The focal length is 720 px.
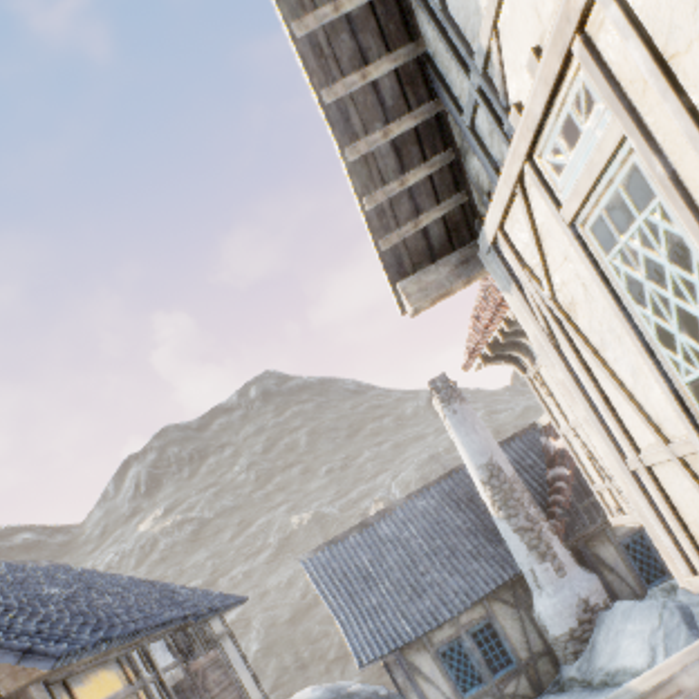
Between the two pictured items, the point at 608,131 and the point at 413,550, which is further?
the point at 413,550

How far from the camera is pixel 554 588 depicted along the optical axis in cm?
1554

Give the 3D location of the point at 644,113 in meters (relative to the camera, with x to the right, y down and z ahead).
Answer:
(1.22, -0.93, 3.10)

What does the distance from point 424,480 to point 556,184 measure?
70.8 m

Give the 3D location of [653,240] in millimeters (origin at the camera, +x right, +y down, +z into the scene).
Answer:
(1435, -479, 3430)

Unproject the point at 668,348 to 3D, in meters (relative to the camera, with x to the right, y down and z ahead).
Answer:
(1.68, 0.02, 3.72)

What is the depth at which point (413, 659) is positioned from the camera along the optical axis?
16.1m

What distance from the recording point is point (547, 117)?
3844 mm

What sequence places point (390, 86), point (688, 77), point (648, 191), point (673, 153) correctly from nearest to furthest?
point (688, 77) → point (673, 153) → point (648, 191) → point (390, 86)

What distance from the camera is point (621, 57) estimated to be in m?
3.08

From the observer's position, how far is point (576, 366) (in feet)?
16.0

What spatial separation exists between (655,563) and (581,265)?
14.8m

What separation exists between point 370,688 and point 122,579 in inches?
280

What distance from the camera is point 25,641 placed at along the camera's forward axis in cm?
512

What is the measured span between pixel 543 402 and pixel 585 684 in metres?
8.48

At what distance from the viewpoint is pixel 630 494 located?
5.13m

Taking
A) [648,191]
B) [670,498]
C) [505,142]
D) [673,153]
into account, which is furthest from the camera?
[505,142]

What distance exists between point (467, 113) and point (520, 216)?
0.96 m

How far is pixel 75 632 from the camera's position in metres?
6.01

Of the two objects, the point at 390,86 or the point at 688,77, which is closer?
the point at 688,77

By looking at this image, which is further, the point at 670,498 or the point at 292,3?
the point at 292,3

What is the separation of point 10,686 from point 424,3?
17.7 ft

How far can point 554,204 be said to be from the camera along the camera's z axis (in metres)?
4.12
